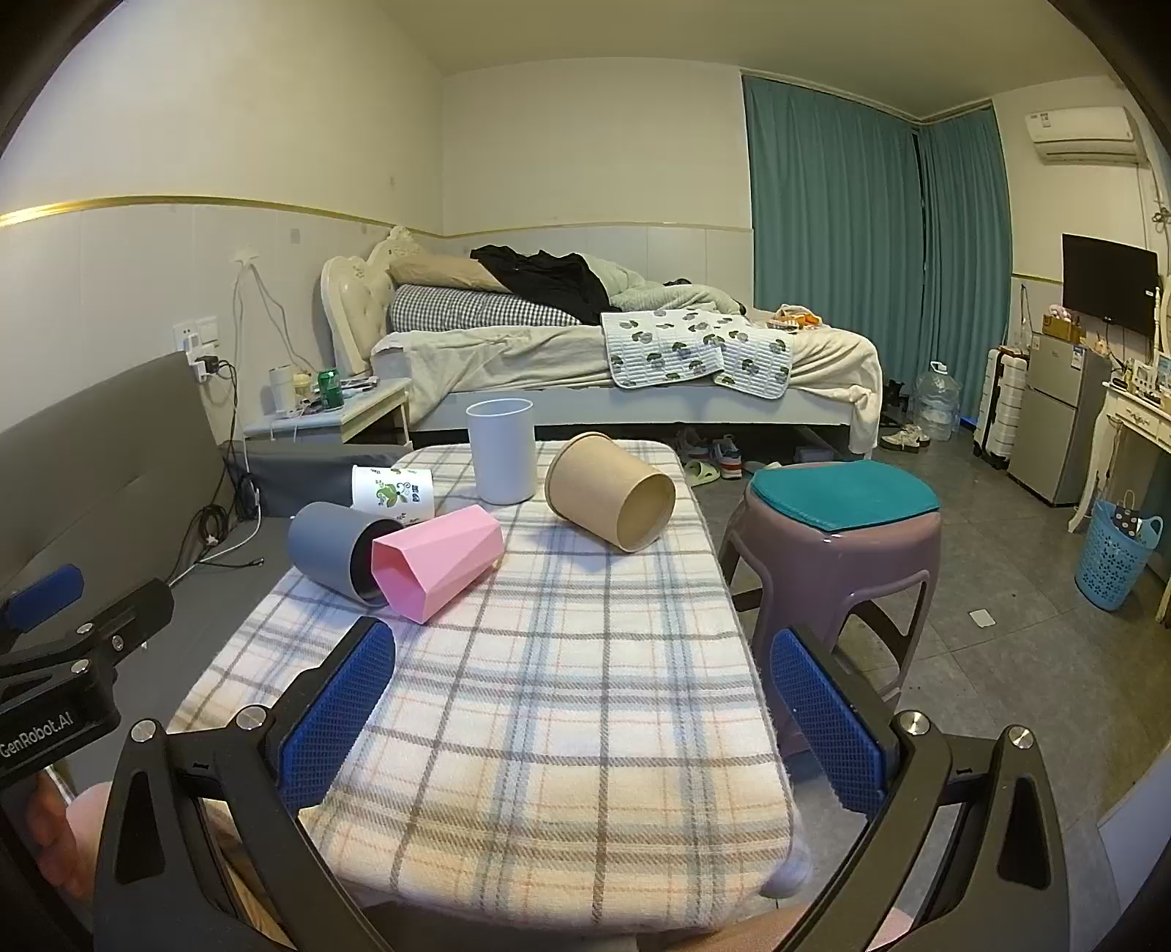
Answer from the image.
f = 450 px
<question>If objects are stored in an array ordered by image column, with index 0 at the left, which gets index 0: the grey cylindrical cup @ [334, 546] or the tan paper cup @ [611, 491]?</question>
<answer>the grey cylindrical cup</answer>
<question>If you number the objects in this photo along a horizontal line so that the tan paper cup @ [611, 491] gets a larger number than the grey cylindrical cup @ [334, 546], do you start counting from the left or right?</question>
<answer>left</answer>
